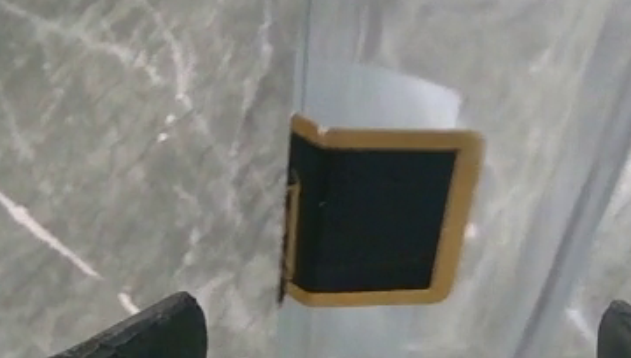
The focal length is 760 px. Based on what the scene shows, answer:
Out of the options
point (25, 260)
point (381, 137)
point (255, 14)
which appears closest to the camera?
point (381, 137)

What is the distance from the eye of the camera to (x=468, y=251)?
152 mm

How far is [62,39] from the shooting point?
41.3 cm

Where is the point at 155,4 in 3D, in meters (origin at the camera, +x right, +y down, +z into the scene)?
(-0.082, -0.091, 0.420)

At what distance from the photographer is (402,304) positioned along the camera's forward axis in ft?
0.525

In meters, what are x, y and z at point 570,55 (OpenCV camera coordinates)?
(0.047, -0.023, 0.136)

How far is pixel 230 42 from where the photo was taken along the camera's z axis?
0.406m

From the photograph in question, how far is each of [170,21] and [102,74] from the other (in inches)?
1.77

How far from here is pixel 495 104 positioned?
0.138m

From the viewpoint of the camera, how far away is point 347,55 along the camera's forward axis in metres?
0.140

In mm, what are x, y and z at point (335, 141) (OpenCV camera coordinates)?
(4, -7, 145)

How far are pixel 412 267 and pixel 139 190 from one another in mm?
238

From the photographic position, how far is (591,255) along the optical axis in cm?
33.8

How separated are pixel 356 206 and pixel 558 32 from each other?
0.050 meters

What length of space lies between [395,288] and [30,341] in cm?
23.3

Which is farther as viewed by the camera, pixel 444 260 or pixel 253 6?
pixel 253 6

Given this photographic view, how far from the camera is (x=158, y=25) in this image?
1.357 ft

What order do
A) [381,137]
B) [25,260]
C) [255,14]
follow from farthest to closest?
[255,14] → [25,260] → [381,137]

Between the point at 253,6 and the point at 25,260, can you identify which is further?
the point at 253,6

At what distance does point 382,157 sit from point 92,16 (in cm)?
31.3

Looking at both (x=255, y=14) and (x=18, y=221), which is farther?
(x=255, y=14)

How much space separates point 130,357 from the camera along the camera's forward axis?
4.54 inches

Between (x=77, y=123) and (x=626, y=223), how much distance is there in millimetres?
269
